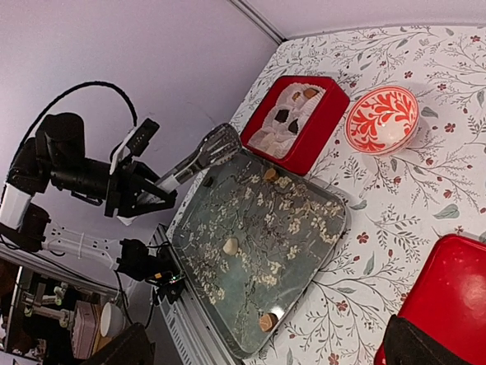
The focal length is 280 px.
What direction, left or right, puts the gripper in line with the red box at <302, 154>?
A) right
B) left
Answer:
A) right
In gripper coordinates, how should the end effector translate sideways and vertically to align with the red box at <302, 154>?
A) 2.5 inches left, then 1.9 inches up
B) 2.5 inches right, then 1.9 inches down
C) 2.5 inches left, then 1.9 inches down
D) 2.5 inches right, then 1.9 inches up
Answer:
B) 2.5 inches right, then 1.9 inches down
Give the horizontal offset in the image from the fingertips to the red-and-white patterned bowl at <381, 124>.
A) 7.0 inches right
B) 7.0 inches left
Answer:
A) 7.0 inches right
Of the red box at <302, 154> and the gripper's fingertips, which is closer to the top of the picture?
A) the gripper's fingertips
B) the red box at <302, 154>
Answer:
B) the red box at <302, 154>
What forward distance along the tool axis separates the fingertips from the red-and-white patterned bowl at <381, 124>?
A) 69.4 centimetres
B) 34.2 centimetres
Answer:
B) 34.2 centimetres
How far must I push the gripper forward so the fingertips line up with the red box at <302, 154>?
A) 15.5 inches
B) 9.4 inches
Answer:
A) 15.5 inches
